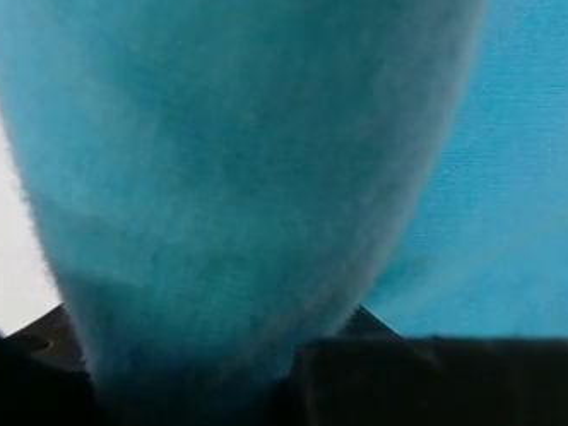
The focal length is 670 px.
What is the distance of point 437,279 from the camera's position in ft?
0.643

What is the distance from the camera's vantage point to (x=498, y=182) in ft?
0.625

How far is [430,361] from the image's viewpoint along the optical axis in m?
0.034

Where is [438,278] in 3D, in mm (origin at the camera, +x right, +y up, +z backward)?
(44, -18, -196)

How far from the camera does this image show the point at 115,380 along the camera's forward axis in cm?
5.9

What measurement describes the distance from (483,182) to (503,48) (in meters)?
0.037

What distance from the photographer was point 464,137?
18.6 cm

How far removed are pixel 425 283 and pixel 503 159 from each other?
1.62 inches

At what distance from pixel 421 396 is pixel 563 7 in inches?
7.05

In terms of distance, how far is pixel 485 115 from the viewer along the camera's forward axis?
7.29 inches

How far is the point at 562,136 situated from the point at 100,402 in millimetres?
170

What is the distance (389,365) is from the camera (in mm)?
34

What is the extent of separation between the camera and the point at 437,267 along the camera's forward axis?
0.638ft

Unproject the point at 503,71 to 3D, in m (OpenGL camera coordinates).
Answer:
(0.060, 0.039, -0.183)

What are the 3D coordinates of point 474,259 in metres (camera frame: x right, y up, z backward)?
(0.054, -0.013, -0.196)

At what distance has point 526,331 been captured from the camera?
20.7 cm
